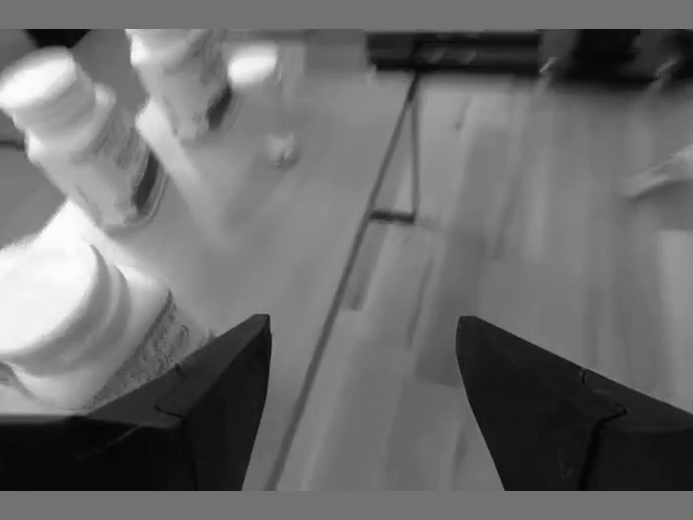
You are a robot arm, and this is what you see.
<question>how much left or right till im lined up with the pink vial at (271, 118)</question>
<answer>Left by 46 mm</answer>
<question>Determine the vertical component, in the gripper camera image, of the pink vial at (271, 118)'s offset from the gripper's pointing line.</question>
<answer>Up by 53 mm</answer>
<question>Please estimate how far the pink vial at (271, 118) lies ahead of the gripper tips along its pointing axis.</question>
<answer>About 146 mm</answer>
